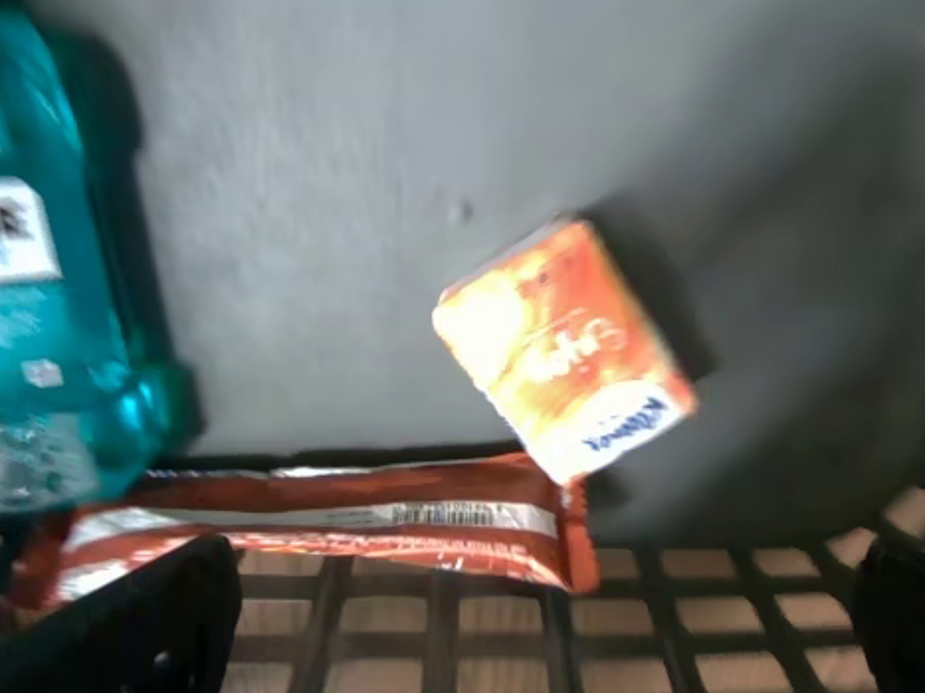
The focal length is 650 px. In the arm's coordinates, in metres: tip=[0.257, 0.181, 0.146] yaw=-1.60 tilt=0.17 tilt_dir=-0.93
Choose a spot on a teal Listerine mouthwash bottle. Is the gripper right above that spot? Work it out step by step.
Teal Listerine mouthwash bottle: pixel (46, 387)
Spot straight below the gripper: (491, 341)
Gap right in the picture ≈ -0.124 m
Gap up in the picture ≈ -0.008 m
Picture right, in the arm's axes = (cos(yaw), sin(yaw)) = (cos(-1.60), sin(-1.60)) = (-0.029, -1.000)
Picture up, in the arm's axes = (-sin(yaw), cos(yaw)) = (1.000, -0.029)
Move = gap right · picture right + gap up · picture up = -0.124 · (-0.029, -1.000) + (-0.008) · (1.000, -0.029) = (-0.004, 0.124) m
Target = tip + move = (0.257, 0.181) + (-0.004, 0.124) = (0.253, 0.305) m
Length of the move = √((-0.004)² + 0.124²) = 0.124 m
Lined up (within 0.02 m)? 0.124 ≥ 0.02, so no
